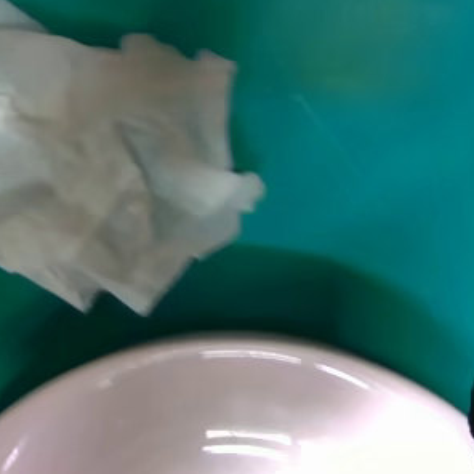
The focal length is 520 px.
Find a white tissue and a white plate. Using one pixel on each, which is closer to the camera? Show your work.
White tissue: pixel (58, 136), depth ~ 11.3 cm
White plate: pixel (197, 410), depth ~ 14.8 cm
Comparison: 11.3 < 14.8
Answer: white tissue
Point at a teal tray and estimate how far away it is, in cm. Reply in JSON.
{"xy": [436, 252], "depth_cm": 14.8}
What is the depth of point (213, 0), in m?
0.132
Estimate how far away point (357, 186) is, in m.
0.144
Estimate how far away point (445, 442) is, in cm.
14.1
